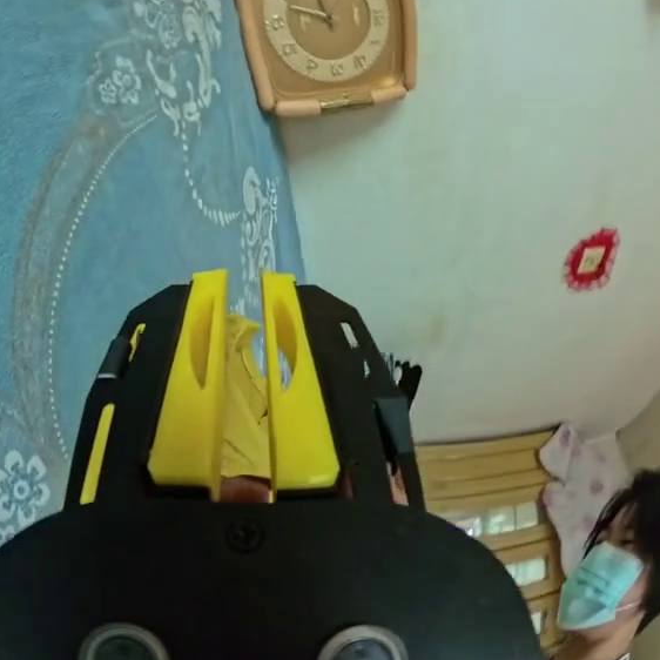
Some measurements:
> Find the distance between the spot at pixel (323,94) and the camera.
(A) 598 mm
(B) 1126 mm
(A) 598 mm
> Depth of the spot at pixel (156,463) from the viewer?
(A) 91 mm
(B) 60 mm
(B) 60 mm
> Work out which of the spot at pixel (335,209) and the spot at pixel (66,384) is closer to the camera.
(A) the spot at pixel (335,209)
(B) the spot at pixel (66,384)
(B) the spot at pixel (66,384)
